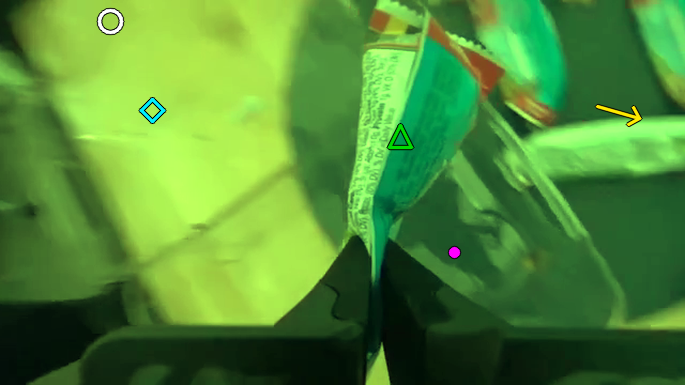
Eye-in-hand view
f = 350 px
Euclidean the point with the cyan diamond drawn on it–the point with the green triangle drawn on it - 370 millimetres
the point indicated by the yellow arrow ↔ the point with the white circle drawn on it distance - 523 millimetres
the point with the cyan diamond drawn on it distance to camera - 375 millimetres
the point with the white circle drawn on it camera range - 397 millimetres
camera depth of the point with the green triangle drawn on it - 88 millimetres
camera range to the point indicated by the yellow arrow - 247 millimetres
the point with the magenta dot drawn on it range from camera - 279 millimetres
